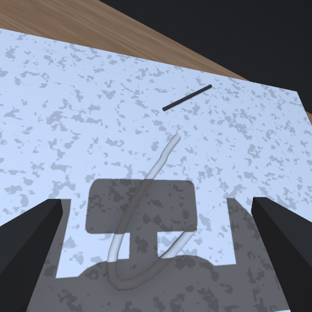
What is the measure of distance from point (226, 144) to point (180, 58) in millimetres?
97

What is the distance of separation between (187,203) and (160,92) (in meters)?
0.095

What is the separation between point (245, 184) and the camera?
0.639ft

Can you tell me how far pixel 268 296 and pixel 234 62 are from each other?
1683 millimetres

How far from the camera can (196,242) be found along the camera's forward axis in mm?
161

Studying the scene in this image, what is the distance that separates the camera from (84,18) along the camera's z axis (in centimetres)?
25.0

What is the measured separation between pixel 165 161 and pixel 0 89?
0.388 feet

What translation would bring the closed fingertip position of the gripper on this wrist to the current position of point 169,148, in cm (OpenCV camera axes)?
(0.9, -2.9, 5.2)

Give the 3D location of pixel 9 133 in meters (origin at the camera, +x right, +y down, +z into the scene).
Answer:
(-0.088, -0.014, 0.167)

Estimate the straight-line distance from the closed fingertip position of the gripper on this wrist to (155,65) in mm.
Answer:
145

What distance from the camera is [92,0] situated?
0.882ft

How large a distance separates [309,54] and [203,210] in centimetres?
223.4

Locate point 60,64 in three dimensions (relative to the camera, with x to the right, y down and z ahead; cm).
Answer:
(-7.2, -6.9, 20.9)

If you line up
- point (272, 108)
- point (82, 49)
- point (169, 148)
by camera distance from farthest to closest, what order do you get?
point (272, 108) → point (82, 49) → point (169, 148)

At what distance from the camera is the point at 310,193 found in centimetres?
20.7

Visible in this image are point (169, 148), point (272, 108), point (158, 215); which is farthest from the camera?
point (272, 108)

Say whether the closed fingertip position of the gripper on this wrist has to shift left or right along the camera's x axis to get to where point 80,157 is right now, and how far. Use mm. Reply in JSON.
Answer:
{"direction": "left", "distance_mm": 47}

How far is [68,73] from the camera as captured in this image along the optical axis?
0.677 feet

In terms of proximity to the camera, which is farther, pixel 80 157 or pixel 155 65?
pixel 155 65

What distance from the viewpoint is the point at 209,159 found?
19.8cm

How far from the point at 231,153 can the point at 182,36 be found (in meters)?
1.620

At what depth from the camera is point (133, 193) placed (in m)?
0.168

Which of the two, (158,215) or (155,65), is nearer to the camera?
(158,215)

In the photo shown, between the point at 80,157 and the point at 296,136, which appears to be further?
the point at 296,136

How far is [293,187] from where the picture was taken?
0.206m

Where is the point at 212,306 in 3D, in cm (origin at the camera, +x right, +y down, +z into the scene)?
(3.0, 7.9, 14.4)
